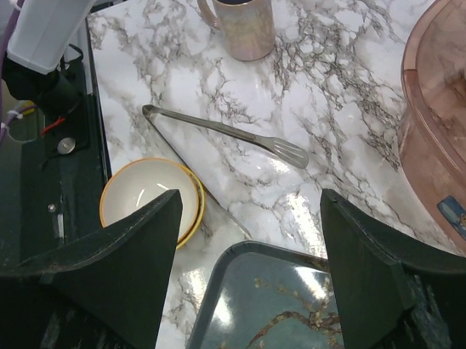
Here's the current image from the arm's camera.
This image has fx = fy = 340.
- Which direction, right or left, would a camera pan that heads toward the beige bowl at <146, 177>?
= left
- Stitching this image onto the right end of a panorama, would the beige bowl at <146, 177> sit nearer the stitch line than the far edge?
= yes
